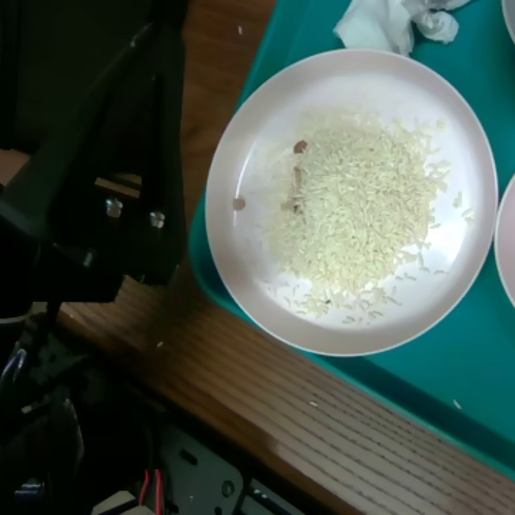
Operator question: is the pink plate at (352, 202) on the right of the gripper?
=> yes
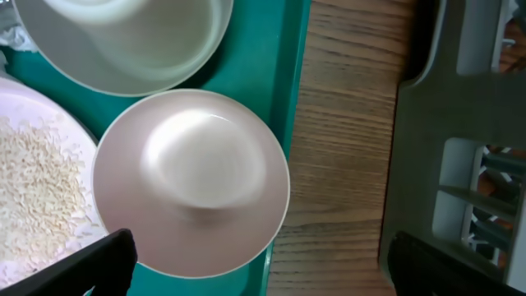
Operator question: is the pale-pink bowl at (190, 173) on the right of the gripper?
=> no
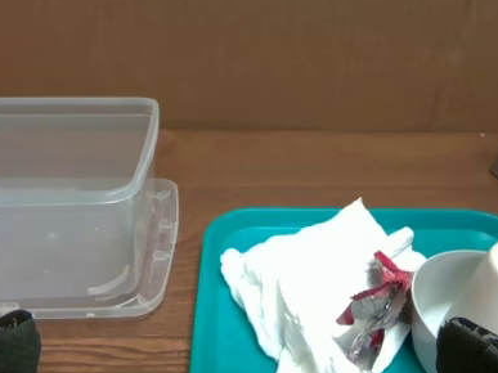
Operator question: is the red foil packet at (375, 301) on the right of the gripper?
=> yes
